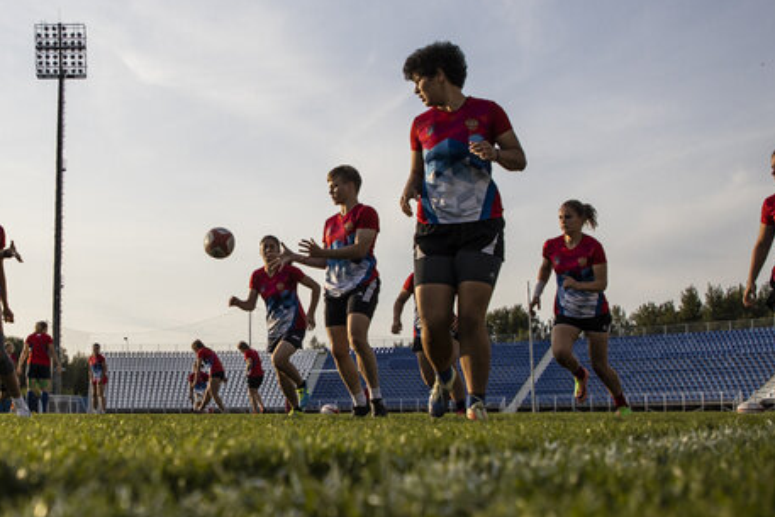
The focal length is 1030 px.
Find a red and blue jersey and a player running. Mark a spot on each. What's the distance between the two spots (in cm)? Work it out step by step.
Red and blue jersey: pixel (457, 161), depth ≈ 495.3 cm
Player running: pixel (455, 216), depth ≈ 491.8 cm
Gap in the image plane ≈ 26.4 cm
Depth gap = 495.3 - 491.8 = 3.5 cm
Straight-line distance = sqrt(gap in the image plane^2 + depth gap^2) = sqrt(26.4^2 + 3.5^2) = 26.6 cm
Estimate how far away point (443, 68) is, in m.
5.00
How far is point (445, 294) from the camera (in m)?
4.89
